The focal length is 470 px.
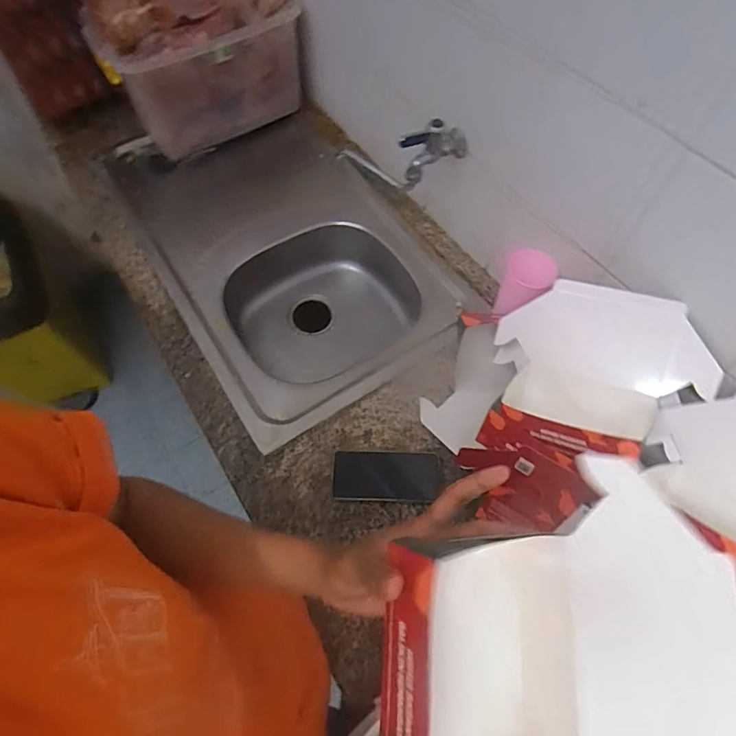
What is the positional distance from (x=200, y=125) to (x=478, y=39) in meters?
0.680

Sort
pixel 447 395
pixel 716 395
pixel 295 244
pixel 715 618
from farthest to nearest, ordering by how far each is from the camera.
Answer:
pixel 295 244
pixel 447 395
pixel 716 395
pixel 715 618

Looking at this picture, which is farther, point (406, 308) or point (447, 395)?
point (406, 308)

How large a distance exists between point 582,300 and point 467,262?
331 millimetres

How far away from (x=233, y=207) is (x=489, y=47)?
2.303ft

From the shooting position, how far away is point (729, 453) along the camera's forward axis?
60.6cm

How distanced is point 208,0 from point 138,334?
1160mm

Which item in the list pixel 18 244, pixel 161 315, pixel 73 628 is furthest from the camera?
pixel 18 244

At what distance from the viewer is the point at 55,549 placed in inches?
10.53

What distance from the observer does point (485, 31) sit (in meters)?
0.966

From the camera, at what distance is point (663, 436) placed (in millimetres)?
653

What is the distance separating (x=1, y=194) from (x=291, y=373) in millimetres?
1276

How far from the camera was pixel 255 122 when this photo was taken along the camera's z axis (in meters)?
1.189

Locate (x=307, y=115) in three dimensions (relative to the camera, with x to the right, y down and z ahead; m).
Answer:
(-0.160, -0.664, 1.232)

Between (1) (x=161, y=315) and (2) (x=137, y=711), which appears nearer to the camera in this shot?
(2) (x=137, y=711)

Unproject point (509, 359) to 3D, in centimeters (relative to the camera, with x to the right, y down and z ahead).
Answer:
(23.0, -1.4, 75.8)

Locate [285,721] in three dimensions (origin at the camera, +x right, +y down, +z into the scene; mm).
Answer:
(-83, 358, 475)

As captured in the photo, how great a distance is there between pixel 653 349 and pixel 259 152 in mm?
1039

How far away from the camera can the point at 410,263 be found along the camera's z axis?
1028mm

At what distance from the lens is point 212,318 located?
0.936 m

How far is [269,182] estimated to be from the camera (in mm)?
1196

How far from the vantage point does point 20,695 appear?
21.7 cm

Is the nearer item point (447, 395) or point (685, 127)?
point (685, 127)
